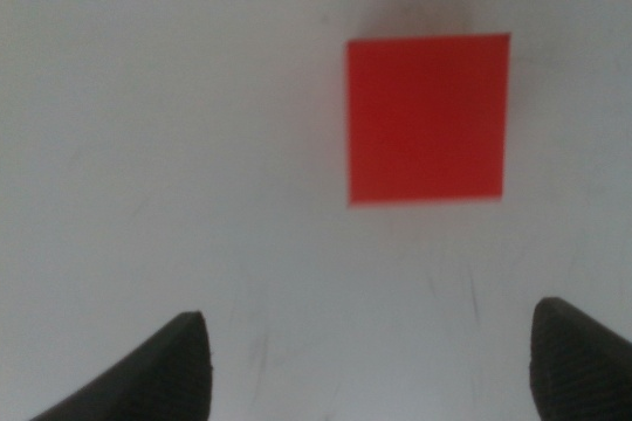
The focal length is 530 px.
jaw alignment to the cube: Right by 0.7 in, then up by 1.6 in
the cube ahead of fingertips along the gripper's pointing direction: 2.5 in
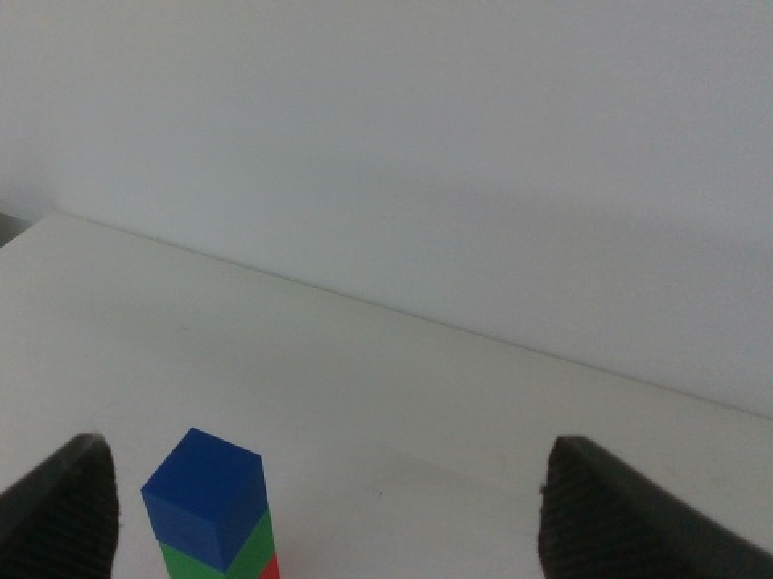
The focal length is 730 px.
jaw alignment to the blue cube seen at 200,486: Left by 2.3 in, then down by 6.4 in
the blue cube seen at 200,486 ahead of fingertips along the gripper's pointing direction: 9.0 in
